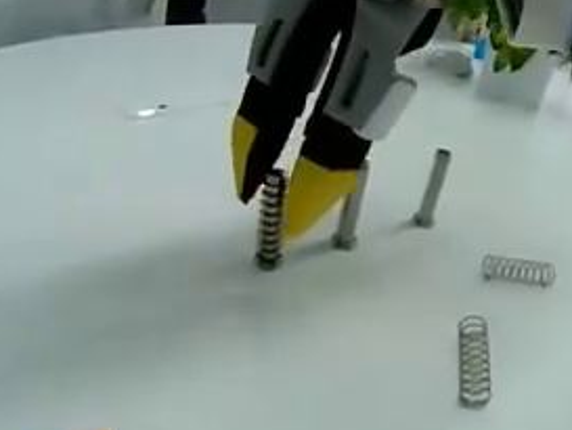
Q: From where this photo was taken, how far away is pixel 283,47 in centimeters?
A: 20.5 cm.
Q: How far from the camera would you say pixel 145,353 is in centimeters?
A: 19.4 cm.
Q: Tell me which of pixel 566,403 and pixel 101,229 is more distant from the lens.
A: Pixel 101,229.
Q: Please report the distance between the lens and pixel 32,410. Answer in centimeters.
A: 15.7 cm.
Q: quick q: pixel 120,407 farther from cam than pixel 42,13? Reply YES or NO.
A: NO.
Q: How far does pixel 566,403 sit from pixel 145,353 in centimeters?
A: 21.1 cm.
